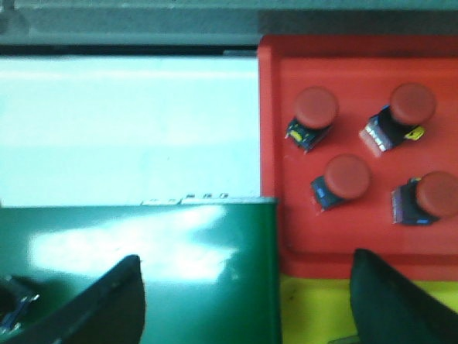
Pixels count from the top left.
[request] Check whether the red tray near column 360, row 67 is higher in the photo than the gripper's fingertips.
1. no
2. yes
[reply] 2
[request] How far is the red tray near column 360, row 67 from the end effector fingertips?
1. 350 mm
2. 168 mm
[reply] 1
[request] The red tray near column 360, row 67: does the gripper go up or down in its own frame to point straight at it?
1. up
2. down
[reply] 1
